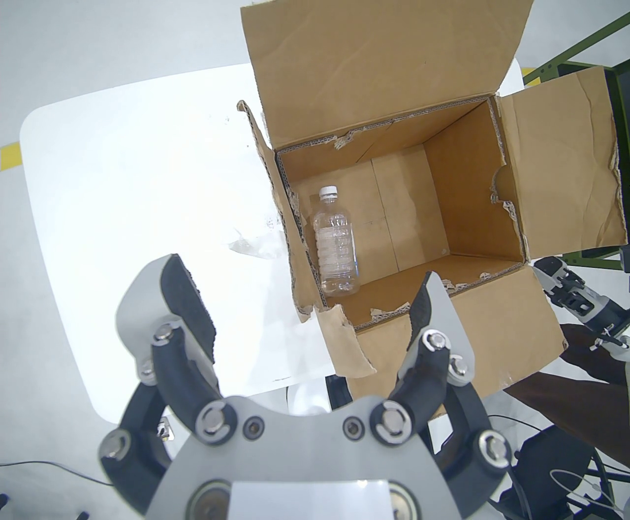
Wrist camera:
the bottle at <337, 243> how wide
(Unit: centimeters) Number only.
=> 6.1
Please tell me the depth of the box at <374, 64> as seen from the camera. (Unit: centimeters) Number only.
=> 21.5
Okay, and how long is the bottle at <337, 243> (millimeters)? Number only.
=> 182
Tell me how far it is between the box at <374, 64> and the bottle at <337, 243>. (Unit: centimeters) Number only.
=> 23.4
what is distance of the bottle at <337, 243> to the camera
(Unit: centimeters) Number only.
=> 38.8
